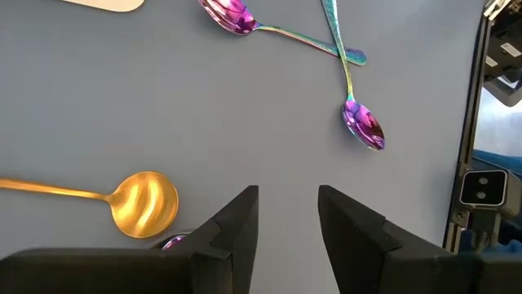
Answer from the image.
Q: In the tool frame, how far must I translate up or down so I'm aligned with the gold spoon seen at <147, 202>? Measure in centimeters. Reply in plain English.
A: The TCP, moving up or down in the end effector's frame to center on the gold spoon seen at <147, 202>, needs to go 4.8 centimeters down.
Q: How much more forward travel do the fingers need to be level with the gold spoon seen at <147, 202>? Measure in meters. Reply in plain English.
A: The approach depth from the fingertips to the gold spoon seen at <147, 202> is about 0.073 meters.
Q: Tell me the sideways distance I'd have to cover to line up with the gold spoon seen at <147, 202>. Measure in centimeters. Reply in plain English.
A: Taken left-right from the claw, the gold spoon seen at <147, 202> is located 9.6 centimeters to the left.
